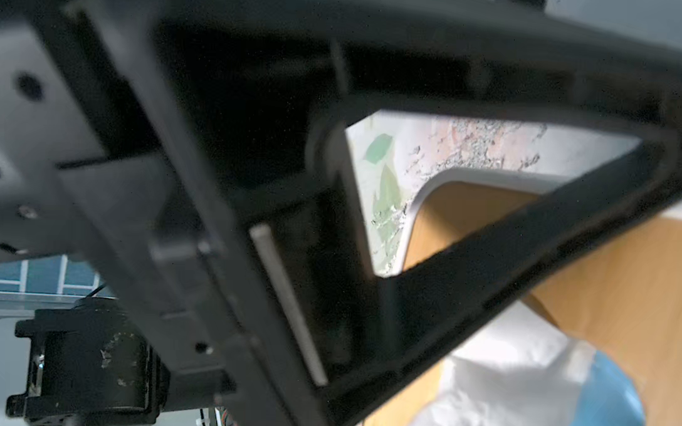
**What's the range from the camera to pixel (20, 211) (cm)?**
Approx. 9.2 cm.

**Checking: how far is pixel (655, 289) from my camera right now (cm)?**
Approx. 8.9 cm.

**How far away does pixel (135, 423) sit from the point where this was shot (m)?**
Approx. 0.319 m.

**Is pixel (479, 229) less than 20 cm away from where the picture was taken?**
Yep.

